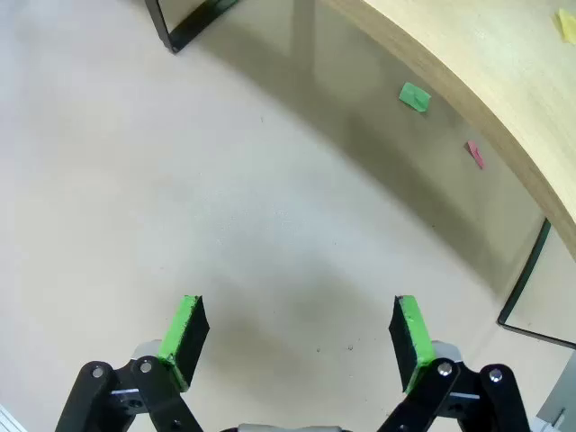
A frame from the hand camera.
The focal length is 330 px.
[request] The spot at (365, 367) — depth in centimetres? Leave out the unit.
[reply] 24.9
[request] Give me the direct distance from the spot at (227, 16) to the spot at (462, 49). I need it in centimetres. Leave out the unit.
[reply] 23.3
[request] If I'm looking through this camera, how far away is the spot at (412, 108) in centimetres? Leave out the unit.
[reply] 26.8
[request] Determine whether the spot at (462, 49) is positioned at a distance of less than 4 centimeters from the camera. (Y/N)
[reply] N
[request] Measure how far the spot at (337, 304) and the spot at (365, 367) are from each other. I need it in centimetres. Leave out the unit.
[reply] 6.3
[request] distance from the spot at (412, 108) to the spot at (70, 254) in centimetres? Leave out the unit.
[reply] 32.4
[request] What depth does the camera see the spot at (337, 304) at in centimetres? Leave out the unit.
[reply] 25.0
